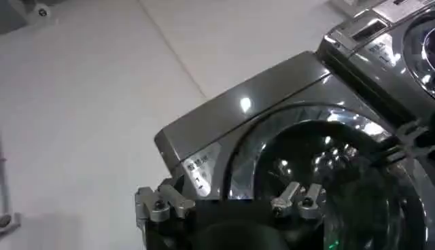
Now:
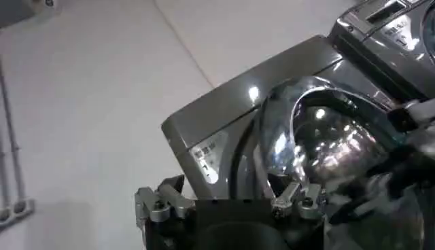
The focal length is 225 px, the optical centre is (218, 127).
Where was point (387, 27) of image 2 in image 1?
[370, 44]
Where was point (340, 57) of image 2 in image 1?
[327, 72]
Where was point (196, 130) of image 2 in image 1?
[188, 142]
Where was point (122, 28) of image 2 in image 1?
[115, 38]
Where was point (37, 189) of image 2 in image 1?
[23, 202]
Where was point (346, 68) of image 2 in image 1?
[334, 82]
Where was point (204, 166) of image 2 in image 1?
[197, 179]
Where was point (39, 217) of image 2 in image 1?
[26, 231]
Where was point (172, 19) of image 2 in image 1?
[166, 31]
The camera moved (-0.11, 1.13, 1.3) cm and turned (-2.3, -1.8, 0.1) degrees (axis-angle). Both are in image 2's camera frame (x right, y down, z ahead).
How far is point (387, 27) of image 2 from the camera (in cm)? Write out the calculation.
Same point in image 1: (370, 44)
Lens distortion: small
Corrected for the turn = (370, 44) rotated by (2.3, 1.8, -0.1) degrees = (383, 31)
Shift in x = 383 - 387 = -4 px, too small to triangulate
Depth ≈ 79.3 cm
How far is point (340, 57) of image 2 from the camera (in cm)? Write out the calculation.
Same point in image 1: (327, 72)
Lens distortion: small
Corrected for the turn = (327, 72) rotated by (2.3, 1.8, -0.1) degrees = (337, 61)
Shift in y = 61 - 57 = 4 px, too small to triangulate
Depth ≈ 74.8 cm
